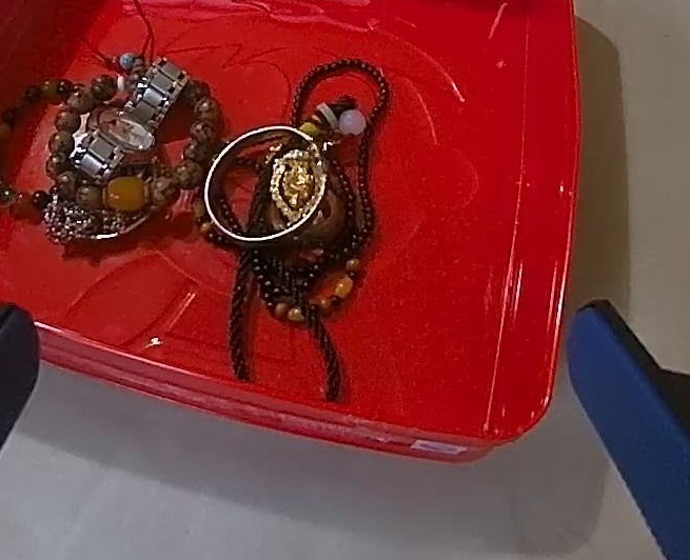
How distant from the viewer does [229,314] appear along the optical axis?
23.7 cm

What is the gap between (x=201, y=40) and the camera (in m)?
0.281

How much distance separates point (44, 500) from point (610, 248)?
0.235 meters

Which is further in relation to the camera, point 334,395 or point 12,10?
point 12,10

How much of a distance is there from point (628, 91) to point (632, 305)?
105mm

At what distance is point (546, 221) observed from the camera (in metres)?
0.206

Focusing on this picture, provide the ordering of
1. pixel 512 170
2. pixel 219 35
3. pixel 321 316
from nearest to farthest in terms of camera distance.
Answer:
pixel 321 316, pixel 512 170, pixel 219 35

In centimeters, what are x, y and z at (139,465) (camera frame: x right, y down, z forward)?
(-7.0, 6.9, 21.6)

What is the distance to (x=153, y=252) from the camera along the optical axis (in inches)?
9.63

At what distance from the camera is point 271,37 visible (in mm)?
281

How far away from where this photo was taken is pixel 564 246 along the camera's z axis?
0.175 meters

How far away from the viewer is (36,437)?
21.7 cm

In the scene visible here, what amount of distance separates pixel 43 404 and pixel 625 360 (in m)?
0.204

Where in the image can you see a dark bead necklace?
(369, 162)

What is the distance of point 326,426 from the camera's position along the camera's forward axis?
0.602 ft

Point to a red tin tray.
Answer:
[544, 73]

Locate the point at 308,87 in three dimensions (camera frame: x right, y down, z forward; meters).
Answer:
(-0.016, -0.083, 0.272)

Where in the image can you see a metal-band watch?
(133, 116)

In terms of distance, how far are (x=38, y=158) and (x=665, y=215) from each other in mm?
272
